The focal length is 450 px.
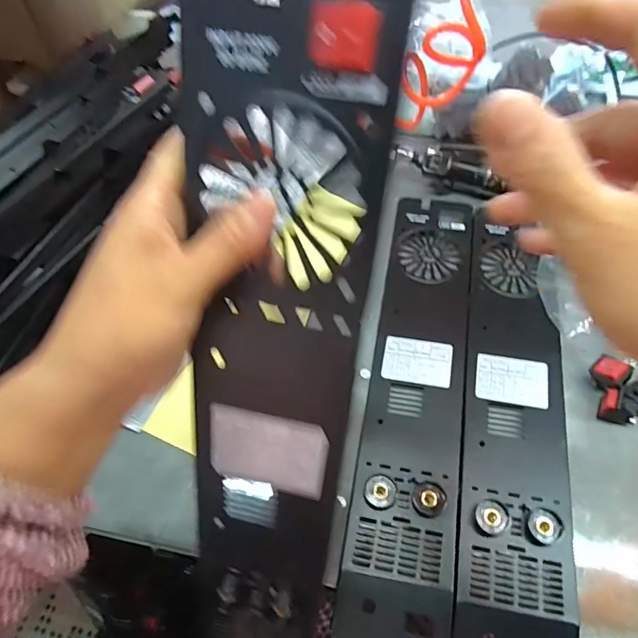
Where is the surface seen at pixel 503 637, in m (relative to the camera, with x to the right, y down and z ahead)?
(0.149, 0.256, 0.332)

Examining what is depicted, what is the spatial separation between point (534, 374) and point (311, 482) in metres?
0.29

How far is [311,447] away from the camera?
10.22 inches

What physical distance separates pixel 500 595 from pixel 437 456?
12.5 cm

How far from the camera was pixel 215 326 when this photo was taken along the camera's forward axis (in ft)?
0.82

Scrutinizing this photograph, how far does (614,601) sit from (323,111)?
0.43 meters

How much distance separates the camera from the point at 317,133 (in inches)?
7.90

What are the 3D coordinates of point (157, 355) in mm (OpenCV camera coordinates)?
(-73, 18, 207)

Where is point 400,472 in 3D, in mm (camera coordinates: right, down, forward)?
(78, 145, 406)

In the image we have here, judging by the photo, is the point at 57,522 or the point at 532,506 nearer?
the point at 57,522

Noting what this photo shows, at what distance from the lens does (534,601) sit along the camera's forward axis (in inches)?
13.39

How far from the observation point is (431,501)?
0.39m

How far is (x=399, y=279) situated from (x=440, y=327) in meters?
0.08

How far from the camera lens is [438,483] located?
0.40 metres

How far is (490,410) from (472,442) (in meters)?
0.04

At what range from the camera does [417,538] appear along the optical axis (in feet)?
1.23

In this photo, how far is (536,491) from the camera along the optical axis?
15.30 inches

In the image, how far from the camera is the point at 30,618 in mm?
1020

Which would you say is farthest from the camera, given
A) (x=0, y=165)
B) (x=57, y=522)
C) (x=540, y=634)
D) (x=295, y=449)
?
(x=0, y=165)

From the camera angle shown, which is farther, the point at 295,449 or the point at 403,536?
the point at 403,536

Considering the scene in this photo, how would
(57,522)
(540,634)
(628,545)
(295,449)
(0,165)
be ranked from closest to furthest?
1. (57,522)
2. (295,449)
3. (540,634)
4. (628,545)
5. (0,165)

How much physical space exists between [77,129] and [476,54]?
16.55 inches

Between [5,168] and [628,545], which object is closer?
[628,545]
